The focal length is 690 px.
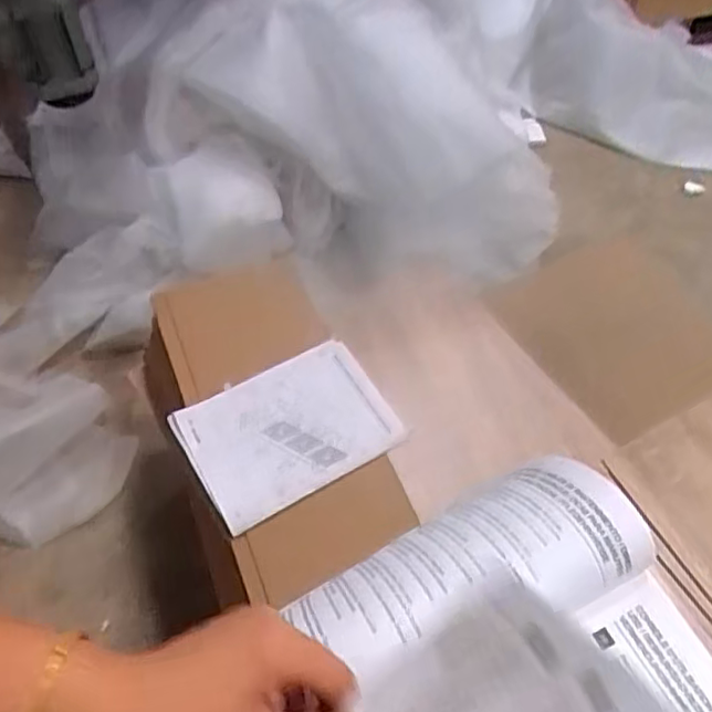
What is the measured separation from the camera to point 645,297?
1.534 metres

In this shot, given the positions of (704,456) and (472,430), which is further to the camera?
(472,430)

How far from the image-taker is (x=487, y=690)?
30.2 centimetres

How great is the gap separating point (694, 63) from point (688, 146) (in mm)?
203

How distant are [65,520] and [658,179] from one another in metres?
1.599

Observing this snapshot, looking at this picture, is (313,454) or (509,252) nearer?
(313,454)

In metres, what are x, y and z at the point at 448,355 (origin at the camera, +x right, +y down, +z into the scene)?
(0.169, -0.001, 1.263)

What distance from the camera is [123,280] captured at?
4.777ft

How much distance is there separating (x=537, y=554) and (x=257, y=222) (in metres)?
1.218

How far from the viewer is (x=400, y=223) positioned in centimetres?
145.1

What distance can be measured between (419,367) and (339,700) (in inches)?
38.30

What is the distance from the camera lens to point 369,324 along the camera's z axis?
1303 mm

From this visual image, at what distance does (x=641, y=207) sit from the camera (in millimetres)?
1681

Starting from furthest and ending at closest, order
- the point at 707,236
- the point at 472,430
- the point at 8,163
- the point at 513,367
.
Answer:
the point at 8,163
the point at 707,236
the point at 513,367
the point at 472,430

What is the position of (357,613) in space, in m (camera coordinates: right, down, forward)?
(0.001, 0.152, 0.408)

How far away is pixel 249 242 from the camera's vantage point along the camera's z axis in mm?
1505

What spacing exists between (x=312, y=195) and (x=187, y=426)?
2.447 ft

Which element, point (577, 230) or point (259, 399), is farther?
point (577, 230)

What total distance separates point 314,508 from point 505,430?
0.901 feet

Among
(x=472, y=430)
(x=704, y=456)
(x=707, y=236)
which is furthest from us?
(x=707, y=236)

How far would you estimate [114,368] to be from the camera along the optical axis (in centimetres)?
141.3

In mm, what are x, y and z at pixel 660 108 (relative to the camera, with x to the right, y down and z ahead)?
(792, -643, 1798)

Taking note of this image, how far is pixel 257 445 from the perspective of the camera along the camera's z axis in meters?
0.961
